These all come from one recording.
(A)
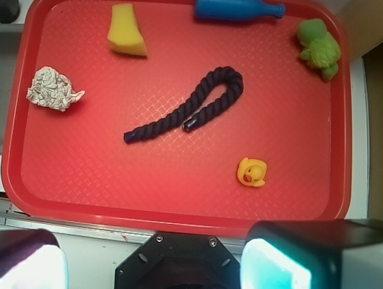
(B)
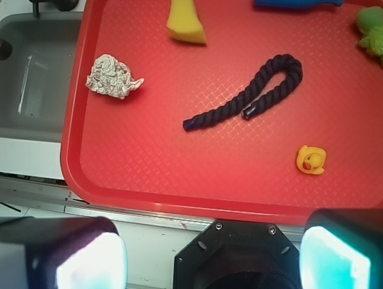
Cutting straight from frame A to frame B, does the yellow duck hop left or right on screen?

right

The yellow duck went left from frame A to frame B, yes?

no

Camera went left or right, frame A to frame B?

left

